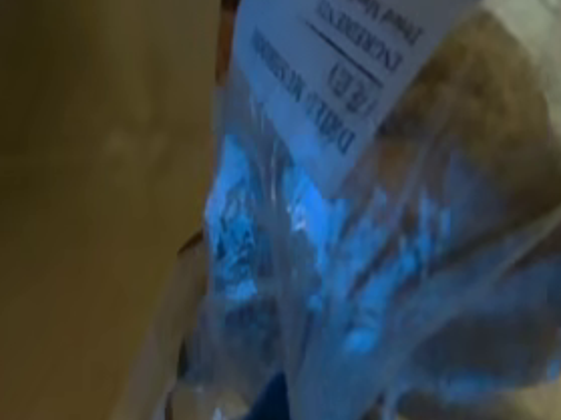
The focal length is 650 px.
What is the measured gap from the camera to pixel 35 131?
8.80 inches

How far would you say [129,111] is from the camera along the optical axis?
0.745 feet

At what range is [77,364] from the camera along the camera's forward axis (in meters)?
0.273

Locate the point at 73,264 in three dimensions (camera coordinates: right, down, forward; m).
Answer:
(-0.077, 0.020, 0.251)

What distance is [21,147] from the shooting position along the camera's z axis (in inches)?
8.86

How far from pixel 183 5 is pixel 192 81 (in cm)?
2.6

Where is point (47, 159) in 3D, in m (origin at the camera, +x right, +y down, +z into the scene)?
(-0.080, -0.018, 0.229)

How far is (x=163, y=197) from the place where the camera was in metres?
0.245

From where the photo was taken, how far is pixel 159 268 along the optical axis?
258mm

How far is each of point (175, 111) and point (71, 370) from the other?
0.119 meters

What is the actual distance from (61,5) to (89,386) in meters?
0.156

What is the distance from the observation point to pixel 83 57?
0.705ft

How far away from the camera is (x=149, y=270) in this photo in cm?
25.8

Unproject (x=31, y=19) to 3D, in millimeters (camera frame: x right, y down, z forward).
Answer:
(-78, -60, 206)

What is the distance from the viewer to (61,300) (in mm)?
257
